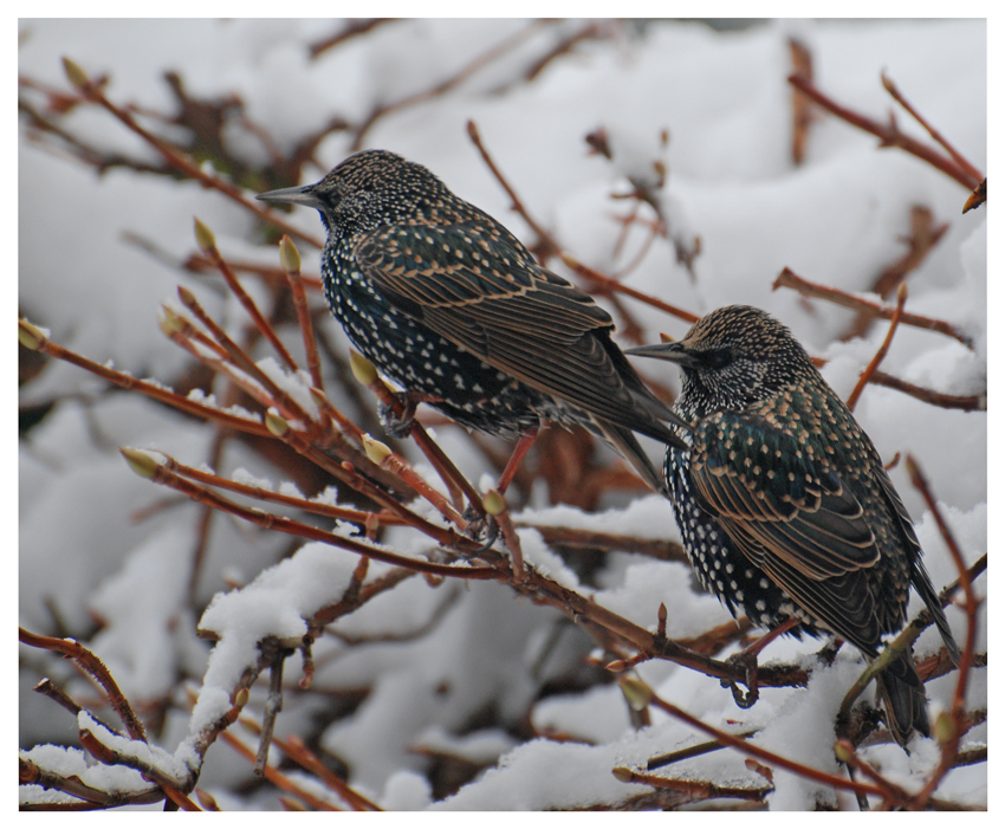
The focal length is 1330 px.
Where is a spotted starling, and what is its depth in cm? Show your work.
Location: (790, 497)
Opposite edges: (694, 326), (925, 731)
Apparent size = √((925 − 694)² + (731 − 326)²) = 466 px
Real size ≈ 17.5 cm
Depth = focal length × real size / apparent size = 1330 × 17.5 / 466 = 49.9 cm
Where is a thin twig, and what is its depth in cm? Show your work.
Location: (866, 305)
Opposite edges: (776, 279), (972, 341)
Apparent size = √((972 − 776)² + (341 − 279)²) = 206 px
Real size ≈ 8.0 cm
Depth = focal length × real size / apparent size = 1330 × 8.0 / 206 = 51.7 cm
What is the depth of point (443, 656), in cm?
75.5
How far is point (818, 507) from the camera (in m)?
0.491
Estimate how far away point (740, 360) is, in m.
0.509
